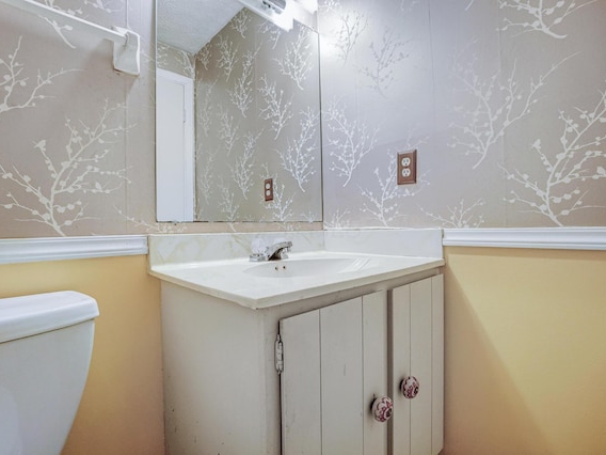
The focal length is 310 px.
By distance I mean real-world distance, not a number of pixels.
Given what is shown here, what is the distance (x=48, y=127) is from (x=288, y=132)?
2.87 feet

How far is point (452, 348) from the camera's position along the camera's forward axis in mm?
1079

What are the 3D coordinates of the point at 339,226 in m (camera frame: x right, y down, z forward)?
(0.16, 0.00, 1.39)

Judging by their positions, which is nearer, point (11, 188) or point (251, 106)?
point (11, 188)

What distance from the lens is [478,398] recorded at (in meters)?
1.02

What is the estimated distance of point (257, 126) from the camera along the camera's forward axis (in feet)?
4.27

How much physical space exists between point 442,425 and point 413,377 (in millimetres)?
350

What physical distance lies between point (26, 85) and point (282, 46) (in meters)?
0.99

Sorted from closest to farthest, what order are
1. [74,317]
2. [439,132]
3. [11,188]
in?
[74,317], [11,188], [439,132]

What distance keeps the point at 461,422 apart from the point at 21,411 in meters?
1.19

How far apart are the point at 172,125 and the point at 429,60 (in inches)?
36.0

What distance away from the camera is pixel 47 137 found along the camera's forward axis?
762mm

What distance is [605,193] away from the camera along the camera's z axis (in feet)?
2.69

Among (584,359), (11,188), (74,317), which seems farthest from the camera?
(584,359)

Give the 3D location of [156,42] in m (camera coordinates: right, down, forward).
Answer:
(-0.46, -0.58, 0.95)

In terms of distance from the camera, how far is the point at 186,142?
40.3 inches

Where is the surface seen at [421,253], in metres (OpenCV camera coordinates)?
(0.42, 0.09, 1.13)

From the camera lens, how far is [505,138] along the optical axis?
0.97m

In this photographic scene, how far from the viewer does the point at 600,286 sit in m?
0.84

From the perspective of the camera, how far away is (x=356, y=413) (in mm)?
711

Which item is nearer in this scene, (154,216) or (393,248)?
(154,216)

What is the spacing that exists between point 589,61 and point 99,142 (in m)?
1.33

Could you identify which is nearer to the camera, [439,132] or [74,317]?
[74,317]
